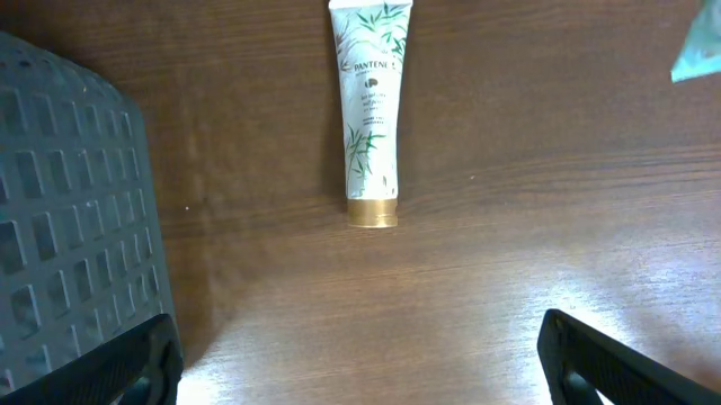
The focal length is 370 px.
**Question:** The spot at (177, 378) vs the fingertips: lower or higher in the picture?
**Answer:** lower

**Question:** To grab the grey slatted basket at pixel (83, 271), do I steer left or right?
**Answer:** left

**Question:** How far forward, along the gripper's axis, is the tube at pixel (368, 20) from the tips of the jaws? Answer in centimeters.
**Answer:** 30.1

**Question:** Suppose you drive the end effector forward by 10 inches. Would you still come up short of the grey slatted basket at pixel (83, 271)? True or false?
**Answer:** false

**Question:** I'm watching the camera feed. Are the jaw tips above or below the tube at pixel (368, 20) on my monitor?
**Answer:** below

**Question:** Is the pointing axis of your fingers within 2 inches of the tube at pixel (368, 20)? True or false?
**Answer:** false

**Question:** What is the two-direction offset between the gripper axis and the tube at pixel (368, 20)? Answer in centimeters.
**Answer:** 0.6 right, 7.6 up

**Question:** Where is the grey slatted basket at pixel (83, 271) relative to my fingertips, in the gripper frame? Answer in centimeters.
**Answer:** 18.6 left, 7.6 down, 12.7 forward

